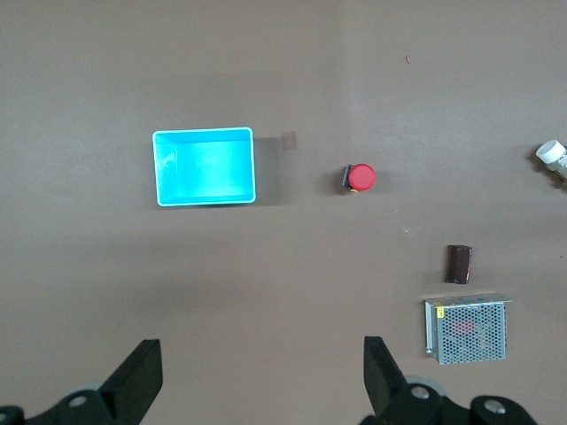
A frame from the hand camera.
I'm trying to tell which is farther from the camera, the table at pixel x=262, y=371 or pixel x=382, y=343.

The table at pixel x=262, y=371 is further away.

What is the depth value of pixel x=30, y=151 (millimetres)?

Roughly 562 mm from the viewpoint.

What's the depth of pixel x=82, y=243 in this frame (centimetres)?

It's about 57.7 cm away.

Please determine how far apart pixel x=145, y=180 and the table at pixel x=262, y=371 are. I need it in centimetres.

About 38.4 cm.

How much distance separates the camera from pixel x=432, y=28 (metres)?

Roughly 0.542 m.

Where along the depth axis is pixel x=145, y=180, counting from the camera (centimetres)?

That's 56.7 cm.

